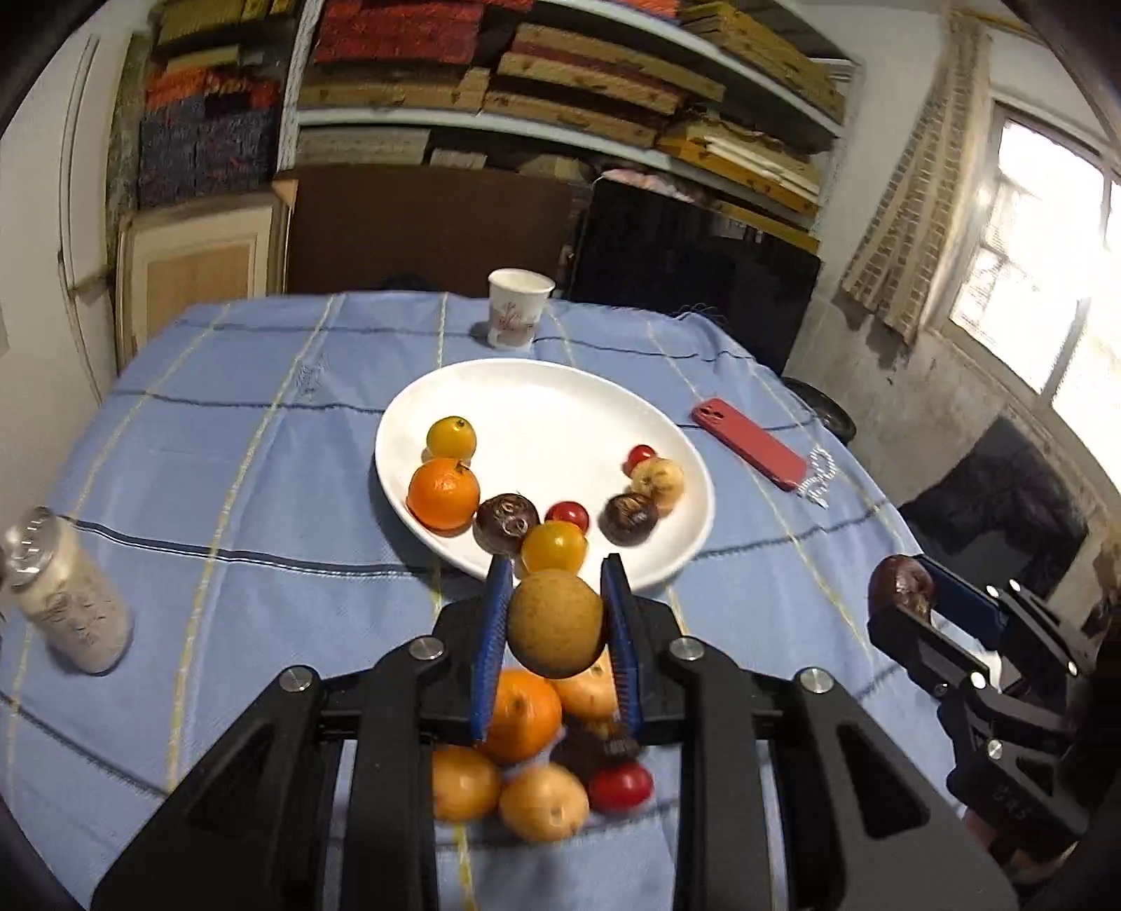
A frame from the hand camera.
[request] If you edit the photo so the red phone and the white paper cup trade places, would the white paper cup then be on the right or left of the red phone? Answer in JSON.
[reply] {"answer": "right"}
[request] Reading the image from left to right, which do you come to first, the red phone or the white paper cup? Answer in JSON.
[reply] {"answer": "the white paper cup"}
